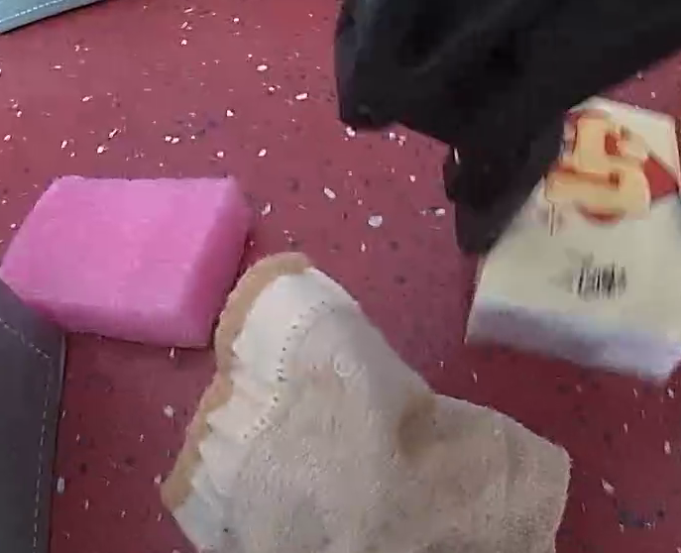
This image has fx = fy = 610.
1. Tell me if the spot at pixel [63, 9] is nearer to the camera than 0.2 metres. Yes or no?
no
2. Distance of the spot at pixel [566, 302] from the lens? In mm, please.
129
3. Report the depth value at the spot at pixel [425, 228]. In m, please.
0.164
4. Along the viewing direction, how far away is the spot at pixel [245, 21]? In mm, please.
230
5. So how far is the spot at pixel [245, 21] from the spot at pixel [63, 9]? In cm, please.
11.4
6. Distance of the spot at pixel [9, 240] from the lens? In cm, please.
18.9
